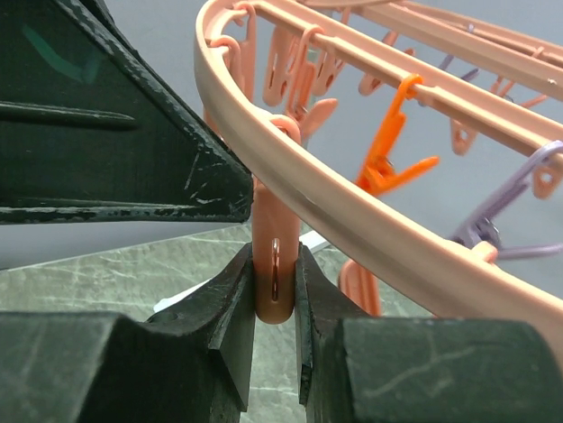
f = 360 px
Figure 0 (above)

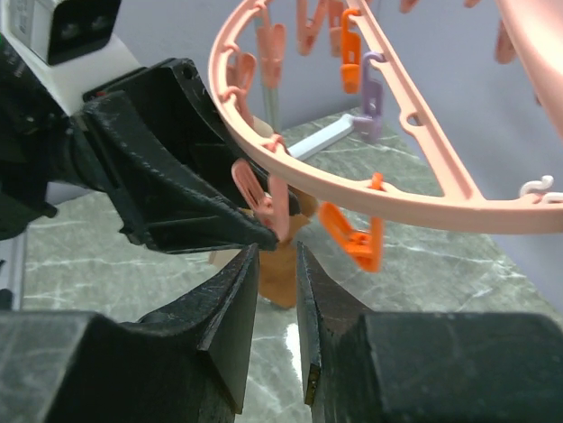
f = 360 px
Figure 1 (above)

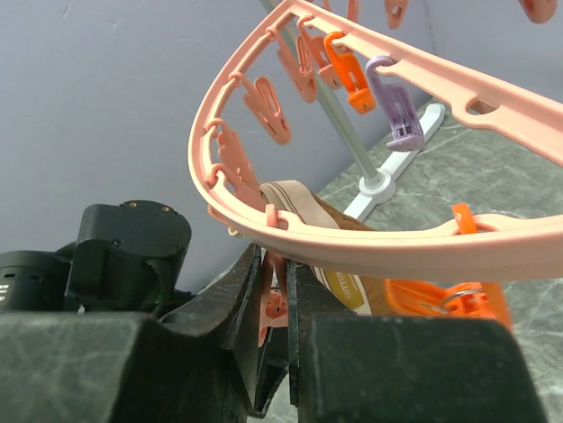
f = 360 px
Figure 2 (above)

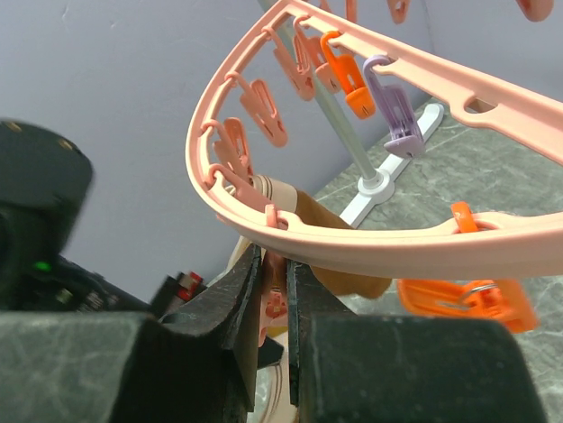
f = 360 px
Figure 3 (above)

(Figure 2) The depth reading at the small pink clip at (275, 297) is 14.9 centimetres.
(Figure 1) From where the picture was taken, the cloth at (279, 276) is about 48.9 centimetres away.
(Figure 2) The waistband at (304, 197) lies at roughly 20.5 centimetres from the camera.
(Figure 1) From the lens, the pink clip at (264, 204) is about 21.4 centimetres away.
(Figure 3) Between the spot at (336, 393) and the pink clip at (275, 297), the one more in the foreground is the spot at (336, 393).
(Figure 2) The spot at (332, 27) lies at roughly 21.7 centimetres from the camera.
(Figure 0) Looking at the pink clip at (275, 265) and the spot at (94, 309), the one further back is the spot at (94, 309).
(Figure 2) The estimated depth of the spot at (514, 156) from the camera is 51.4 centimetres.
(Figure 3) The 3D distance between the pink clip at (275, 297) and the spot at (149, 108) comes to 46.1 centimetres.
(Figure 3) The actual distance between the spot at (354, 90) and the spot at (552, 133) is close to 13.7 centimetres.
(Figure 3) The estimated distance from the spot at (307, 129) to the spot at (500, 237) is 58.3 centimetres.
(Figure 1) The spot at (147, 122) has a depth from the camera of 21.5 centimetres.
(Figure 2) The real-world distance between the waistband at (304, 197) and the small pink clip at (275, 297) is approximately 7.3 centimetres.
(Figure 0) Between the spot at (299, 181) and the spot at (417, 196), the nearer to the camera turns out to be the spot at (299, 181).
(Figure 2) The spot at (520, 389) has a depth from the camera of 2.9 centimetres.
